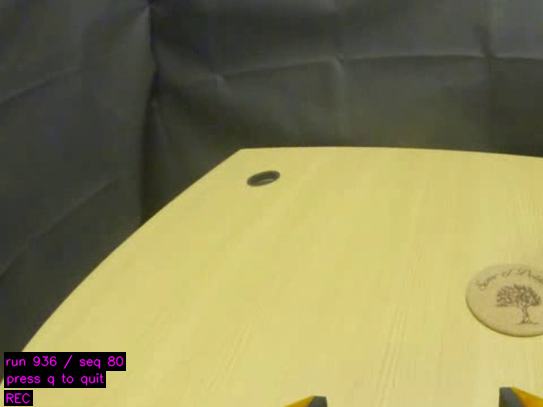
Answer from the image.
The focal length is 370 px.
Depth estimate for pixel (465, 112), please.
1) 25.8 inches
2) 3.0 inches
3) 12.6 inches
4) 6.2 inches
1

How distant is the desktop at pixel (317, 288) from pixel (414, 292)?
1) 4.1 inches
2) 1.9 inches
1

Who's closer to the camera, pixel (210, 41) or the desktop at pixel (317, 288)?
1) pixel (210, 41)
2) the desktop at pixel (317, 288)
2

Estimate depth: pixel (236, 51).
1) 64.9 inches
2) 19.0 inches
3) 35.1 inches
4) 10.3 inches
3

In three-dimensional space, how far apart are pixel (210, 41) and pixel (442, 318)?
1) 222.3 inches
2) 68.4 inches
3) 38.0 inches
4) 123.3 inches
3

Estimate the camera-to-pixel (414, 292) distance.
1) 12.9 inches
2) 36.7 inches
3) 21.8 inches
1

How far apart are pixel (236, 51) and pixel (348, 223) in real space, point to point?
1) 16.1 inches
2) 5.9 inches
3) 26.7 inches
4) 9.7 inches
3

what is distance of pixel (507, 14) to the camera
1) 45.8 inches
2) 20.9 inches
2

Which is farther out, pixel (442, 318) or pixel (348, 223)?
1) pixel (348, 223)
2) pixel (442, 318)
1

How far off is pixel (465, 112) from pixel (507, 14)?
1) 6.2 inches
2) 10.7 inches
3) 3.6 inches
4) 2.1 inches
2

